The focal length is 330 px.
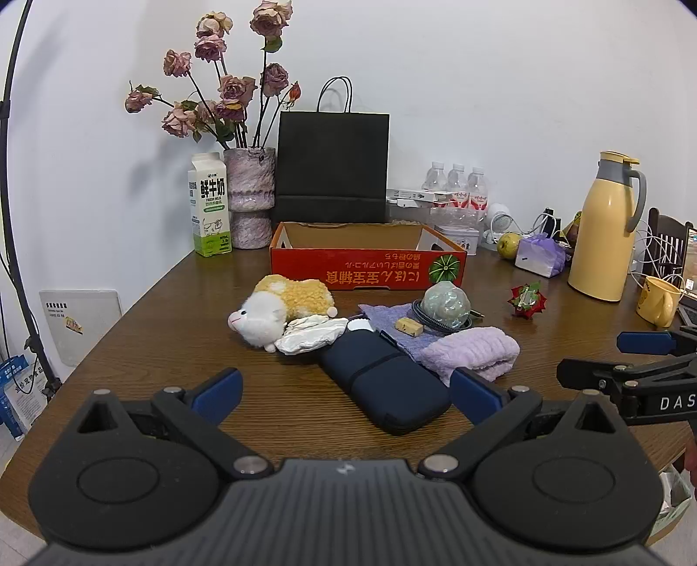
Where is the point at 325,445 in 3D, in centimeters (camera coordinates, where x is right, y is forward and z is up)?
(-1.7, 23.7, -12.3)

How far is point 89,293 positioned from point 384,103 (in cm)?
107.9

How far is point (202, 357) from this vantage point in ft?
1.105

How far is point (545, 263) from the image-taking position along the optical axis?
0.644 m

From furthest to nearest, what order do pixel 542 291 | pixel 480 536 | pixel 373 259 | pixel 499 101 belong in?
1. pixel 499 101
2. pixel 542 291
3. pixel 373 259
4. pixel 480 536

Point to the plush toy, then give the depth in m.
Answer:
(279, 311), 0.360 m

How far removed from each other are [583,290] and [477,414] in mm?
633

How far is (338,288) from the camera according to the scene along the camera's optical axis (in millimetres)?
523

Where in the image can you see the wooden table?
(174, 348)

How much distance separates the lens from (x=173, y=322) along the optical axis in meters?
0.405

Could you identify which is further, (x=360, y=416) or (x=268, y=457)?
(x=360, y=416)

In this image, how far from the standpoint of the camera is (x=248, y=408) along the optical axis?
27.1 cm

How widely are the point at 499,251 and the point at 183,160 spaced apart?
86.4 centimetres

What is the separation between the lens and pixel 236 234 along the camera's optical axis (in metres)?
0.735

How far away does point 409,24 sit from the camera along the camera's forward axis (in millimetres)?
655

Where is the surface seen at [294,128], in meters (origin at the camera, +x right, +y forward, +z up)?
(-0.117, 0.660, 0.362)

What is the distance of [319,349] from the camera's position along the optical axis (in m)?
0.328

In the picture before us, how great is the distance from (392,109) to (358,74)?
5.18 inches

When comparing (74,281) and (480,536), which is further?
(74,281)

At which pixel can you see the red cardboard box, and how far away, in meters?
(366,266), 0.512 meters

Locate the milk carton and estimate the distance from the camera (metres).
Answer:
[209, 209], 0.652 metres

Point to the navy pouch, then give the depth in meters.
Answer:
(384,383), 0.272 meters
